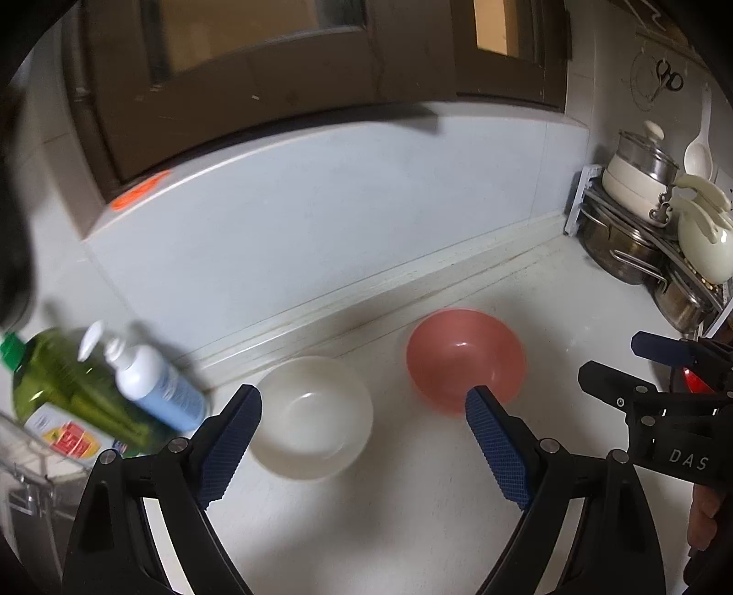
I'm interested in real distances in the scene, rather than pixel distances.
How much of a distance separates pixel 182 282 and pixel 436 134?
11.46 inches

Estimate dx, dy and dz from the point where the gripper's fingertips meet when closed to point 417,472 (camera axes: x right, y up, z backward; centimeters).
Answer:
(5.2, -12.2, -10.7)

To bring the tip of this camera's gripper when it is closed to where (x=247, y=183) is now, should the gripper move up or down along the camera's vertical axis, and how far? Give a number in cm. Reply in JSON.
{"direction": "up", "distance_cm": 14.0}

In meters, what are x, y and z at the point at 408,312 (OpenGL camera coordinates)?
(0.061, -0.002, -0.372)

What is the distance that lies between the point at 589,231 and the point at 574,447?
41.6 cm

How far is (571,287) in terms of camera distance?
373 mm

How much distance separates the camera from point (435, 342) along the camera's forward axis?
0.299 meters

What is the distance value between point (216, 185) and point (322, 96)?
11.1cm

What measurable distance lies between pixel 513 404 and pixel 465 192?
0.257 metres

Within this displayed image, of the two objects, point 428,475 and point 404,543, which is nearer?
point 404,543

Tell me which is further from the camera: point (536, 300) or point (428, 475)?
point (536, 300)

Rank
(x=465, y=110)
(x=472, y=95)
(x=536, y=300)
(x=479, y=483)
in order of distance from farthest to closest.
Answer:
(x=536, y=300)
(x=472, y=95)
(x=465, y=110)
(x=479, y=483)

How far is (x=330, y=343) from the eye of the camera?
13.81 inches

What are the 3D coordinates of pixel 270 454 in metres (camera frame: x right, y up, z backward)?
(-0.088, -0.137, -0.234)

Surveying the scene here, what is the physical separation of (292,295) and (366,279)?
9.0cm

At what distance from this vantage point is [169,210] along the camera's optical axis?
180 millimetres

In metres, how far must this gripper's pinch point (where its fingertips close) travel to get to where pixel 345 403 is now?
0.170

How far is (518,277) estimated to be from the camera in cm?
39.9

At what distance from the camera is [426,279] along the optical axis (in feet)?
1.194

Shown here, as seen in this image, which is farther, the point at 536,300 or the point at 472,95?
the point at 536,300

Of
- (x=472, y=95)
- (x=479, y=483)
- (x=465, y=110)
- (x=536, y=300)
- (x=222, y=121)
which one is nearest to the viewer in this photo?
(x=222, y=121)

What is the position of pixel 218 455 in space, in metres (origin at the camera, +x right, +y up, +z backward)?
(-0.044, -0.044, -0.070)

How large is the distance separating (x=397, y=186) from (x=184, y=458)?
28.0 centimetres

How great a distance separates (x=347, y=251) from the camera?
0.296 m

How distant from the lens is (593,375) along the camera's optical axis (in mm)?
109

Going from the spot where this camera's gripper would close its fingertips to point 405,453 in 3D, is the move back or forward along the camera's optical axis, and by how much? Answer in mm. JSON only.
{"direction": "forward", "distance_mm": 122}

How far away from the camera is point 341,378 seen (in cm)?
27.2
